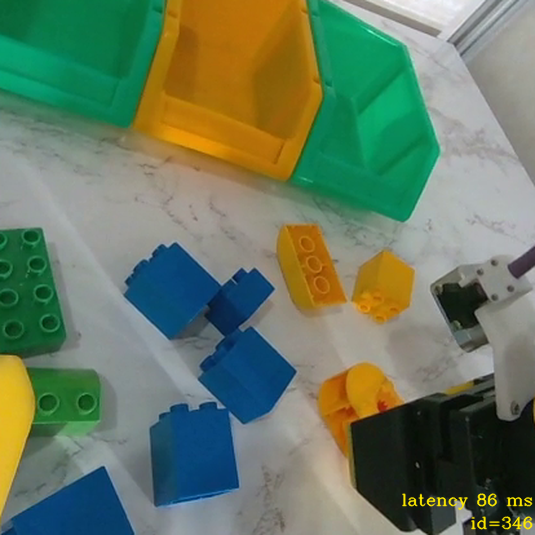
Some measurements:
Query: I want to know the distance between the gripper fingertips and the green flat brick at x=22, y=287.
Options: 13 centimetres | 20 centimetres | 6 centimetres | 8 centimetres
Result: 20 centimetres
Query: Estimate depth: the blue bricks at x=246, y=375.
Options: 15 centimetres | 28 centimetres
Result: 28 centimetres
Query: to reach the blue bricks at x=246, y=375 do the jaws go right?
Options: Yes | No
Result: No
